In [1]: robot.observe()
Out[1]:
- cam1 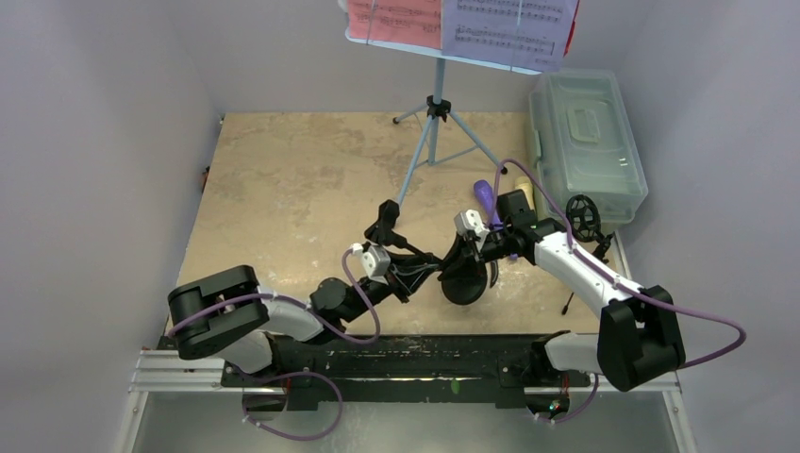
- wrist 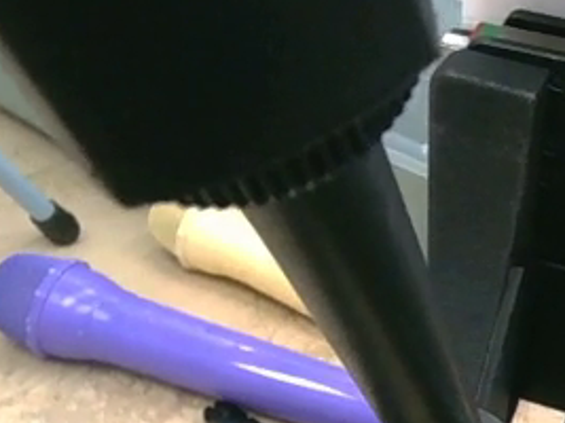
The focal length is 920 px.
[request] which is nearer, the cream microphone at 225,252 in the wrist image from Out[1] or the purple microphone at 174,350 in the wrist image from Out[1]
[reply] The purple microphone
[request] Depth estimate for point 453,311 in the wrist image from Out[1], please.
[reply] 182 millimetres
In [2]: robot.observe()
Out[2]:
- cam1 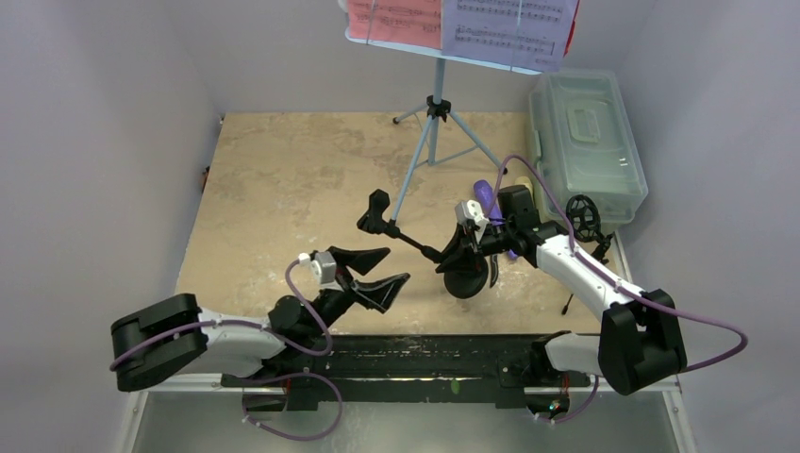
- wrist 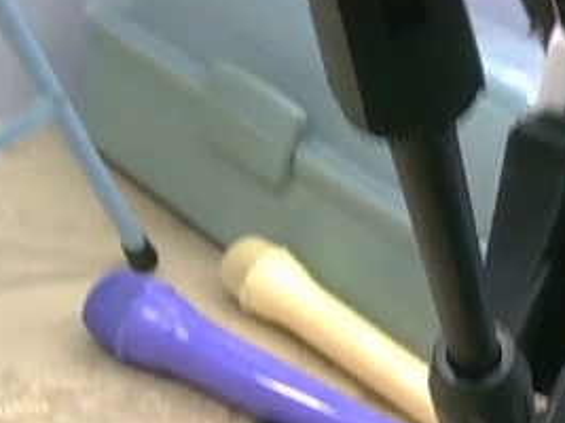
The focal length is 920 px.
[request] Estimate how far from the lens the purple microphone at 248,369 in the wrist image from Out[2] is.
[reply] 526 millimetres
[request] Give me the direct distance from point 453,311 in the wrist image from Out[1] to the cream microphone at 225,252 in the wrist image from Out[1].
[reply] 368 millimetres
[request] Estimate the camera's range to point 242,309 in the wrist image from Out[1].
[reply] 539 millimetres
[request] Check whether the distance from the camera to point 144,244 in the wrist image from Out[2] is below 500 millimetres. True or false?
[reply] False
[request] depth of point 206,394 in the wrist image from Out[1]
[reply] 459 millimetres
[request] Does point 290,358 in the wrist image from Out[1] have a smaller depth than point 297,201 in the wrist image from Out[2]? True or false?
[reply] True
